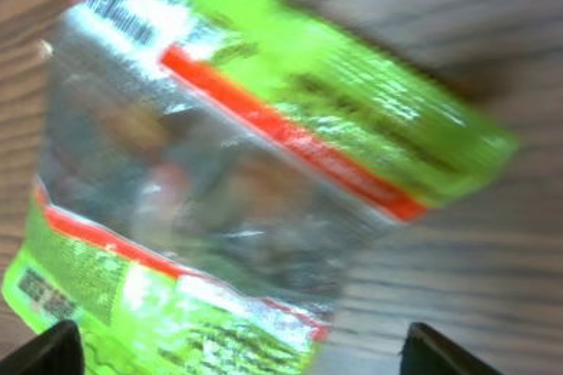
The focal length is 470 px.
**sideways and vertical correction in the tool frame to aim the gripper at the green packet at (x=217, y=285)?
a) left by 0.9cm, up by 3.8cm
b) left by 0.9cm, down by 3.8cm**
b

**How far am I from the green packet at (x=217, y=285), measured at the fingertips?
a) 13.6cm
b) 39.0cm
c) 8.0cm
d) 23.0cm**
c

